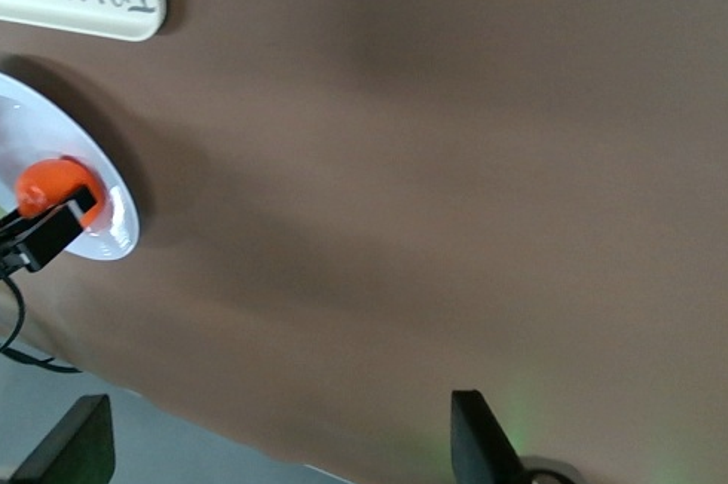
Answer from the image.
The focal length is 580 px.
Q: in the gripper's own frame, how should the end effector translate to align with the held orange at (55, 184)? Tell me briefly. Roughly 21.8 centimeters left and 2.6 centimeters up.
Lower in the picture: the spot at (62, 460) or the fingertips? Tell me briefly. In the picture, the spot at (62, 460) appears lower than the fingertips.
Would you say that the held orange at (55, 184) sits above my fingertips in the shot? Yes.
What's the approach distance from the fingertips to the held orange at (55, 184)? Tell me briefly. Roughly 34.3 centimeters ahead of the tips.
